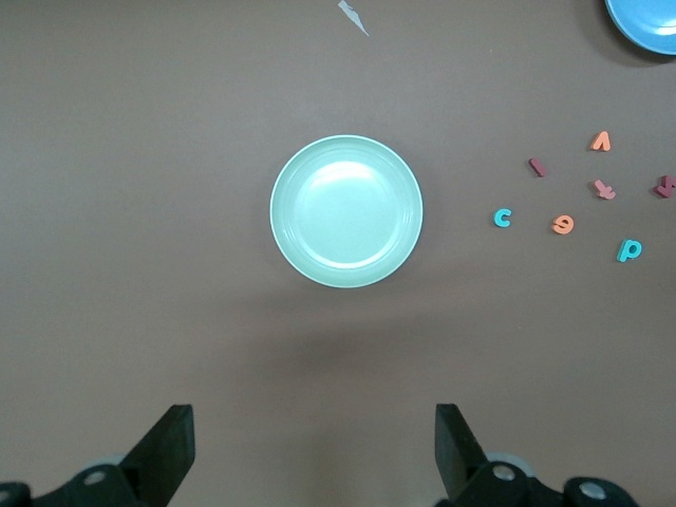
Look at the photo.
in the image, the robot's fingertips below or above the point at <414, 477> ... Above.
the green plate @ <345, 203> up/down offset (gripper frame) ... Up: 10.1 cm.
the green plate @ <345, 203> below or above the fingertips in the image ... Above.
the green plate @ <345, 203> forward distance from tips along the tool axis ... 39.4 cm.
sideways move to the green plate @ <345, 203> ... Right: 1.6 cm.
